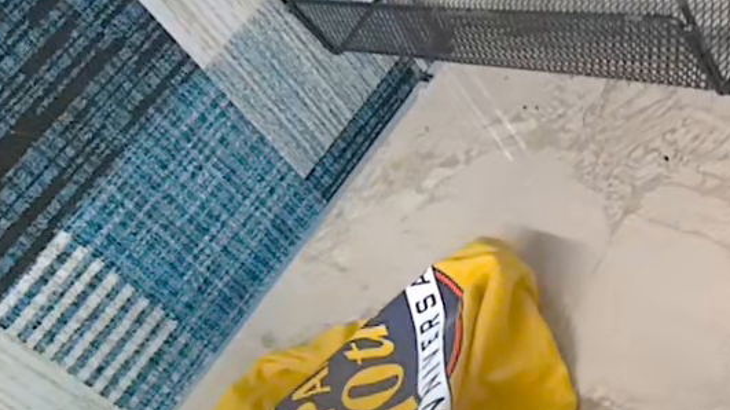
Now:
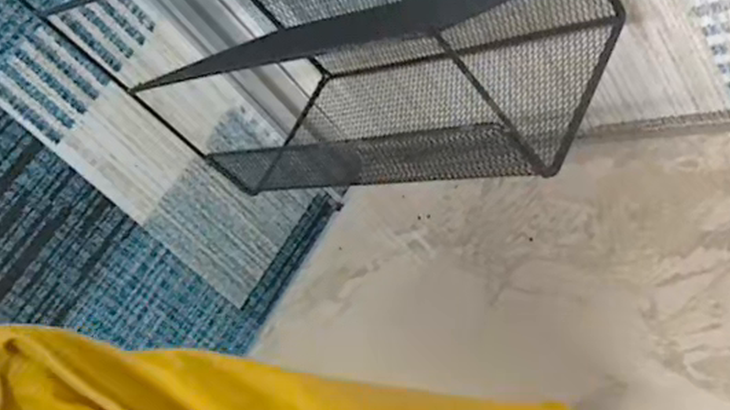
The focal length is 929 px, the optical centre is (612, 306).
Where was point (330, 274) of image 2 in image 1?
[413, 158]
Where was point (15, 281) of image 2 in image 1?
[56, 117]
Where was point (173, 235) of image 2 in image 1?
[238, 86]
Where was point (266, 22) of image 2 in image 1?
out of view
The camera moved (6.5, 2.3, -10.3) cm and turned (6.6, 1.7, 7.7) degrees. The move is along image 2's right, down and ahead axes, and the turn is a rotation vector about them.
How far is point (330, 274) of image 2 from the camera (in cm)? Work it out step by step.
Same point in image 1: (413, 158)
Lens distortion: small, but non-square pixels can throw off triangulation
Depth ≈ 76.8 cm
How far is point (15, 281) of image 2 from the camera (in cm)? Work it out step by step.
Same point in image 1: (56, 117)
Lens distortion: small, but non-square pixels can throw off triangulation
Depth ≈ 70.2 cm
